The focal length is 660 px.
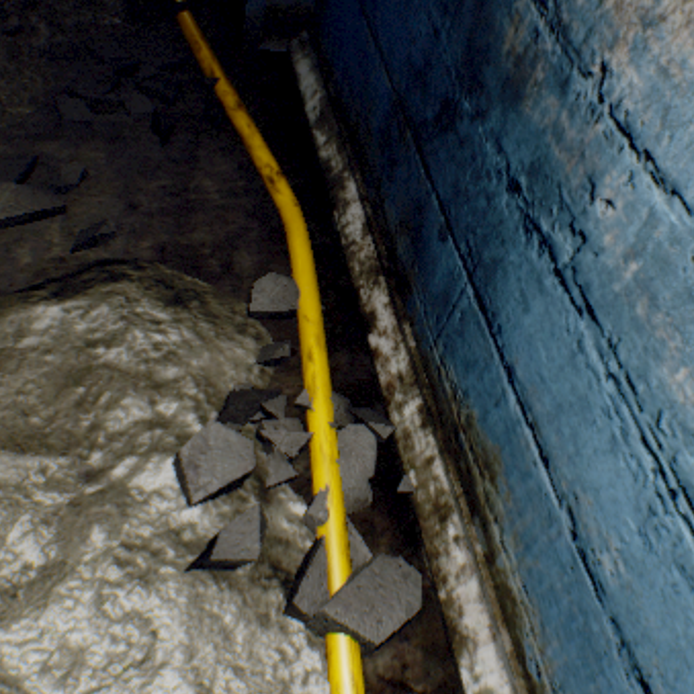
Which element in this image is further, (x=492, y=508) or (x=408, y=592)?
(x=408, y=592)

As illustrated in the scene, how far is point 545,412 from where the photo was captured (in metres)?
1.39

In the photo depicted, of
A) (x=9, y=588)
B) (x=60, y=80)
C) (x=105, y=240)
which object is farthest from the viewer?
(x=60, y=80)

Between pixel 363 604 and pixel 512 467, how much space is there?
0.51 meters

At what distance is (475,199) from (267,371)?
34.7 inches

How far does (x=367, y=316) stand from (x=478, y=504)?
0.76 metres

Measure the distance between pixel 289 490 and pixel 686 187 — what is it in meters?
1.37

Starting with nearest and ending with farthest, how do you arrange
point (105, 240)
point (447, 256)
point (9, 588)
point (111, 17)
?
point (9, 588), point (447, 256), point (105, 240), point (111, 17)

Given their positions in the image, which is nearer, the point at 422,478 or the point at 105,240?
the point at 422,478

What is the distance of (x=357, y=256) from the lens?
2.35 m

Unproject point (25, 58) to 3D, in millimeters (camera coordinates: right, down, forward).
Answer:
(-1248, -1153, 2638)

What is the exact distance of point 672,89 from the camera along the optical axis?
0.91 meters

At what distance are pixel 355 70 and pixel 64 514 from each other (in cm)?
171

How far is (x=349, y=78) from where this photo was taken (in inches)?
97.3

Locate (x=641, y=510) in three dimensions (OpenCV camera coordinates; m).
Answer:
(0.52, 0.28, 1.13)

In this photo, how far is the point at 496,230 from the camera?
1497mm

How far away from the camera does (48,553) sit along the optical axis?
1.69 metres

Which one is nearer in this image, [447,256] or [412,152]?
[447,256]

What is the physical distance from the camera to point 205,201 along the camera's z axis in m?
2.45

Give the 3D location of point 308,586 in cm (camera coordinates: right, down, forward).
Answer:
(-8, 56, 174)

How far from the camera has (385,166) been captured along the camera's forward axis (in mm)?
2171

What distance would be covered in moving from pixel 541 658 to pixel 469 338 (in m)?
0.73

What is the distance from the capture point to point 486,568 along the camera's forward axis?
174 cm
